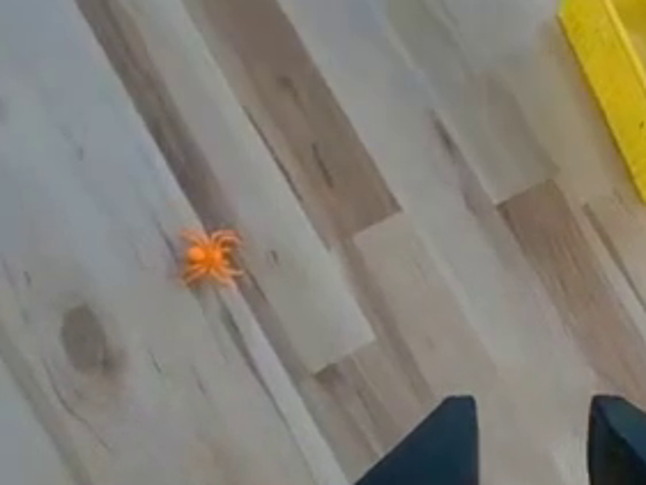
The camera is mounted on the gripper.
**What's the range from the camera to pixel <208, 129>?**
0.375m

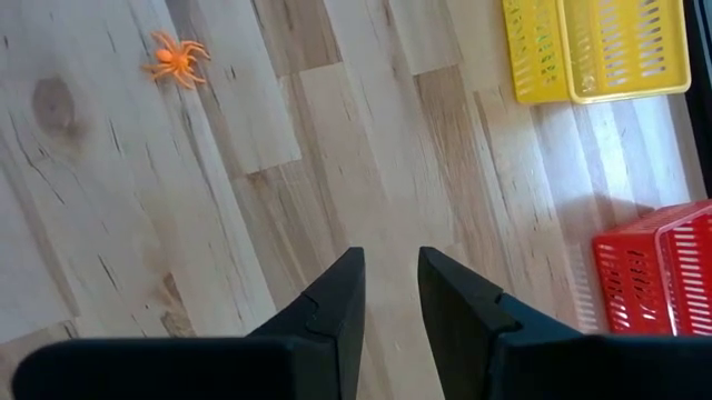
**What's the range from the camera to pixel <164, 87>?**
0.192m

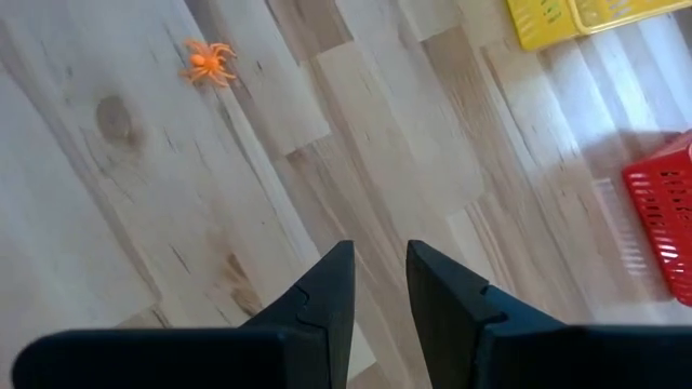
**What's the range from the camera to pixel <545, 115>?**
0.273m

